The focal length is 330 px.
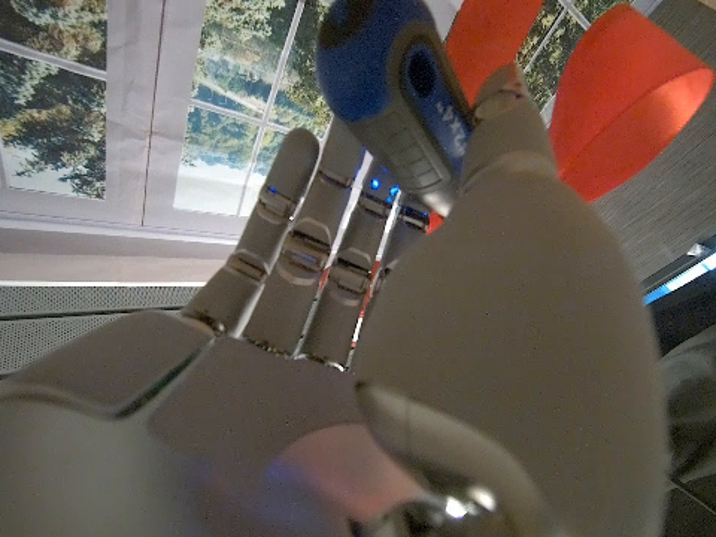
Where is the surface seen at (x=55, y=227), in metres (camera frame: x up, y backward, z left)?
(0.064, -0.586, 0.516)

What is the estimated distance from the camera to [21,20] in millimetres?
397

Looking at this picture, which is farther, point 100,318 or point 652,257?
point 652,257

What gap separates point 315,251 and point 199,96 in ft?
1.710

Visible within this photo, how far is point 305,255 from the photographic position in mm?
115

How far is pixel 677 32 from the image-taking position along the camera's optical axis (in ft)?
4.587

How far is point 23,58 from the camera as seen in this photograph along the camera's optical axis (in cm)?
42.1

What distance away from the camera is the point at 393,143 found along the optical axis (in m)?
0.092

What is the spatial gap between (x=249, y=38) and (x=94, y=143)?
0.275 m

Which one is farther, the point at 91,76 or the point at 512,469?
the point at 91,76

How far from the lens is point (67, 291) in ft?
4.112

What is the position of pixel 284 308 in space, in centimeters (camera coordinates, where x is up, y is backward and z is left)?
(-1.2, -10.8, 2.4)

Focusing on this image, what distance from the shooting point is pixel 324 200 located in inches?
4.70

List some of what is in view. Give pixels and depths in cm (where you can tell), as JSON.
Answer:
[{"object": "windows", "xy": [48, 103]}, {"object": "screwdriver", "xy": [393, 90], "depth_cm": 8.1}]

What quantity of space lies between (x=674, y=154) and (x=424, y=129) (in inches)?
75.77

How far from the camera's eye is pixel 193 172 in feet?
1.985

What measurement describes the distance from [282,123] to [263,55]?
0.348ft
